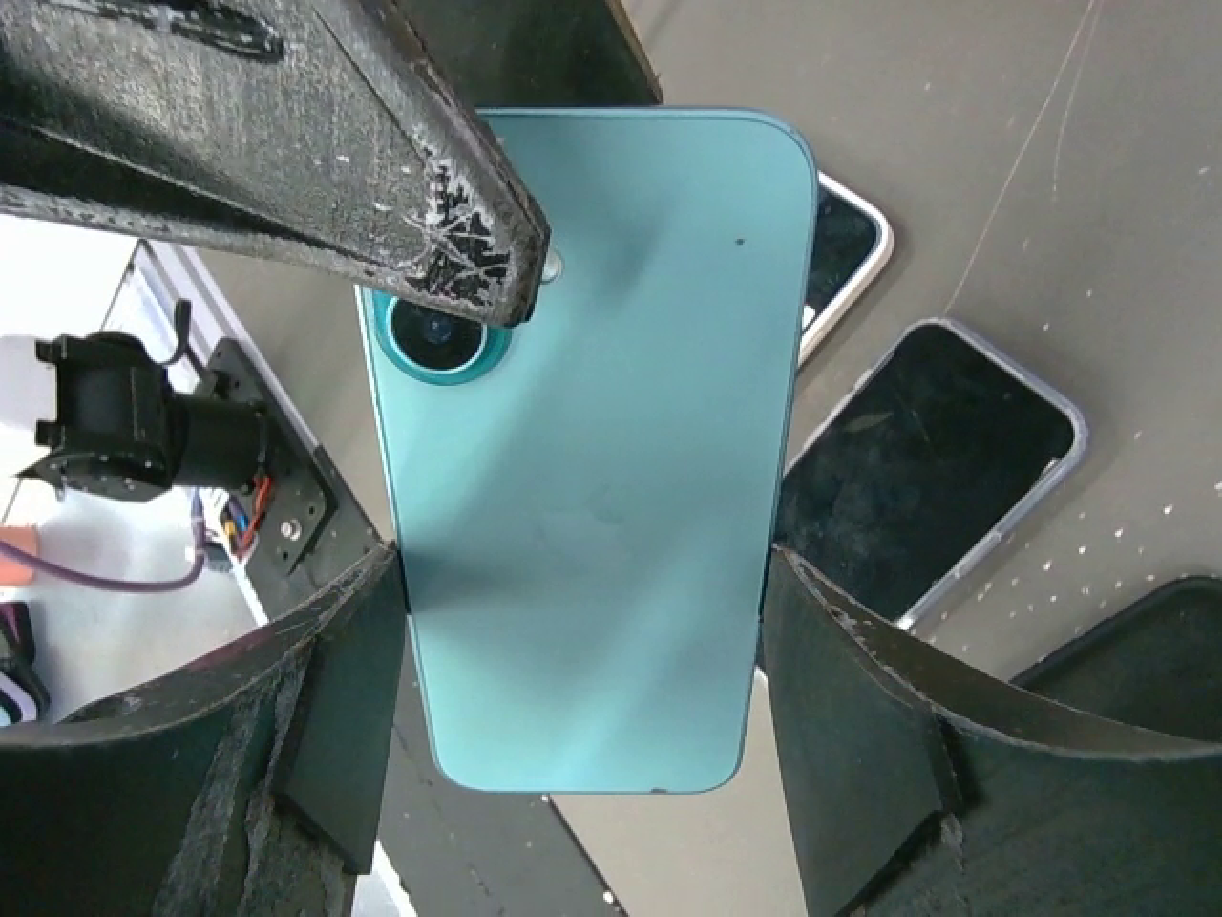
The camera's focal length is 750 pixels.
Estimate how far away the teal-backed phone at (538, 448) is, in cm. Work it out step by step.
Actual span ≈ 6.9 cm
Edge pixels: (383, 443), (784, 457)
Span in the image = √((784 - 383)² + (457 - 443)²) = 401 px
Distance from the camera = focal length × actual span / span in the image = 750 × 6.9 / 401 = 12.9 cm
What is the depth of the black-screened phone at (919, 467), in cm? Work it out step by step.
Actual span ≈ 7.6 cm
Edge pixels: (842, 400), (1003, 541)
Span in the image = √((1003 - 842)² + (541 - 400)²) = 214 px
Distance from the camera = focal length × actual span / span in the image = 750 × 7.6 / 214 = 26.6 cm
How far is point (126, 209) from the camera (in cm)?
8.2
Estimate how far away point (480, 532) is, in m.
0.135
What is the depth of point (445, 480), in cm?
13.0
